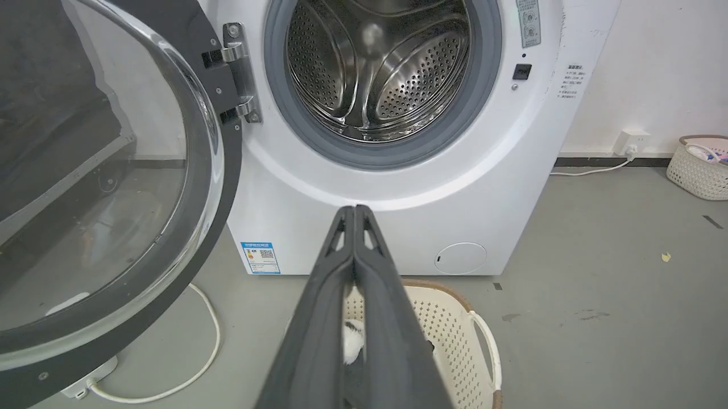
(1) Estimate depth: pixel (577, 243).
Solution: Depth: 0.763 m.
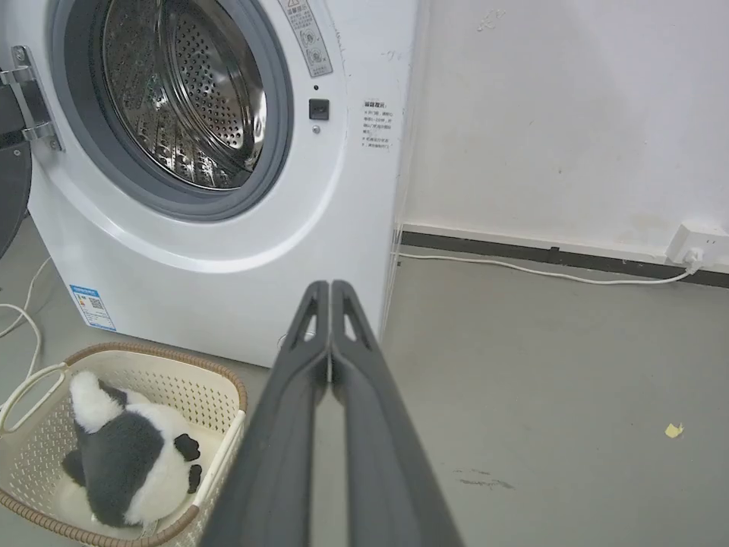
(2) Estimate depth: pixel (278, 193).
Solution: Depth: 0.473 m.
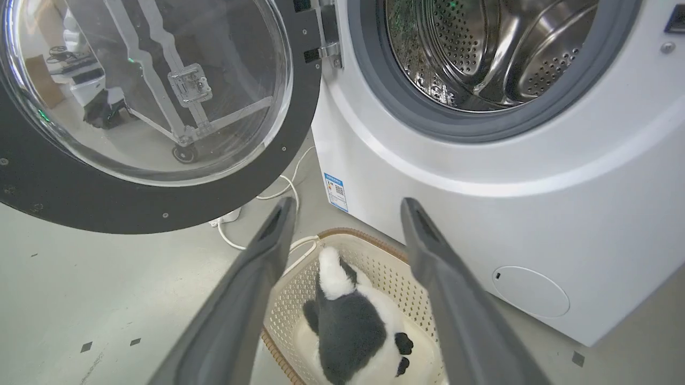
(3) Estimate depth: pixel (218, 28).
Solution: Depth: 0.356 m.
